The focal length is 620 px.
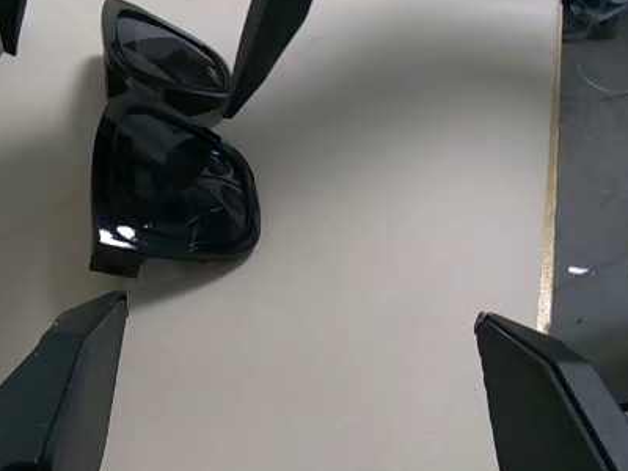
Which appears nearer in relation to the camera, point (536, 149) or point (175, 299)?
point (175, 299)

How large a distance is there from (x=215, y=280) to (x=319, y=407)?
2.01 inches

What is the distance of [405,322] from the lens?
18.2 centimetres

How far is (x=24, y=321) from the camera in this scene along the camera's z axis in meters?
0.163

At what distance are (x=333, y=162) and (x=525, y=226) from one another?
0.070 meters

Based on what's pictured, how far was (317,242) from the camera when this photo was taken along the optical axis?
0.201 meters

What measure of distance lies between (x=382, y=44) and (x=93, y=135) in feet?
0.475

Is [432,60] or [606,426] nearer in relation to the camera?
[606,426]

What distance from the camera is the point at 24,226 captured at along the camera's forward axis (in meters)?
0.189

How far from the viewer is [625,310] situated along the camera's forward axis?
0.388 meters

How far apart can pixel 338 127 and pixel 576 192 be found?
1.347 m

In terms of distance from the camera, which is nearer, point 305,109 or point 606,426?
point 606,426

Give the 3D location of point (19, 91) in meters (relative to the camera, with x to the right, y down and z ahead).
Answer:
(-0.117, -0.058, 0.242)

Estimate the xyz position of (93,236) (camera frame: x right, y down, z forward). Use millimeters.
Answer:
(-59, 0, 161)

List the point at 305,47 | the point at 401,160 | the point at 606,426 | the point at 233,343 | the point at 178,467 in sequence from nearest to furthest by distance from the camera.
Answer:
the point at 606,426 < the point at 178,467 < the point at 233,343 < the point at 401,160 < the point at 305,47

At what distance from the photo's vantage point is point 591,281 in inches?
16.40

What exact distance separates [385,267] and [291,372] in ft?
0.167

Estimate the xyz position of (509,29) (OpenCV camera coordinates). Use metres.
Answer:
(0.096, -0.102, 0.329)

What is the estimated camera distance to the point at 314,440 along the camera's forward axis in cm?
15.0

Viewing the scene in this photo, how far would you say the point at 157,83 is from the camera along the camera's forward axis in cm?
22.7

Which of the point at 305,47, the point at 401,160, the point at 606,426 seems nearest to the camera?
the point at 606,426

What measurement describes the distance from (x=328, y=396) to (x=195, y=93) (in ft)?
0.426

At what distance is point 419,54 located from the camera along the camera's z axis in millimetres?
300
